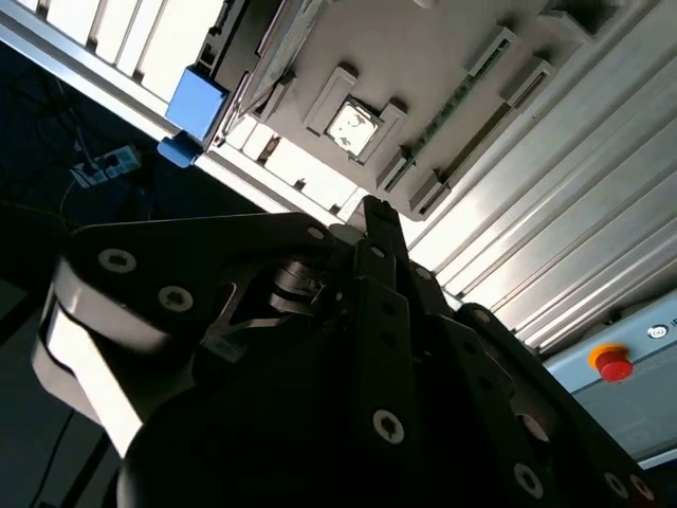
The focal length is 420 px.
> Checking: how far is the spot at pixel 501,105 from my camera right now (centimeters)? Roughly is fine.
32 centimeters
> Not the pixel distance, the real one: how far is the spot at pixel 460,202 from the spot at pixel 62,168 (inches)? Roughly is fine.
53 inches
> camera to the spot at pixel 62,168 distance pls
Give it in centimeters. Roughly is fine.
129 centimeters
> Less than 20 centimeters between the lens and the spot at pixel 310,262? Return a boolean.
true
